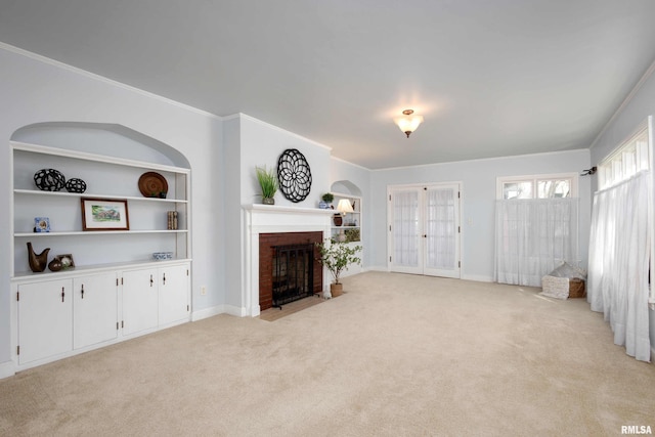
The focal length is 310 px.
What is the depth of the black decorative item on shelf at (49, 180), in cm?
286.3
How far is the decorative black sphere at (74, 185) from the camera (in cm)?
300.4
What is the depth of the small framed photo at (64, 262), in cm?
295.9
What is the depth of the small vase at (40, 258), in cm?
276.5
